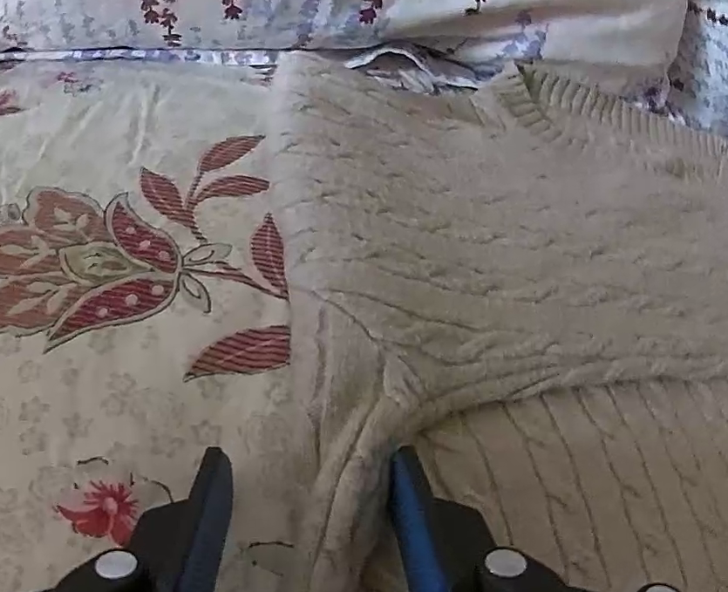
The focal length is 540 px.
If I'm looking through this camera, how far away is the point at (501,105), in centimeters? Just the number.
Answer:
26.3
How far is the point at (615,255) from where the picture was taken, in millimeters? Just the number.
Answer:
204
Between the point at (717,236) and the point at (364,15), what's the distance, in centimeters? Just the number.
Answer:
21.9
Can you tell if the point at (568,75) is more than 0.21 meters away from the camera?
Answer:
yes
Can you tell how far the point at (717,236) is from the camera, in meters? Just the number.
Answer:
0.249
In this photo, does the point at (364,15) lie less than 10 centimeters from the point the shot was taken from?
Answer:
no
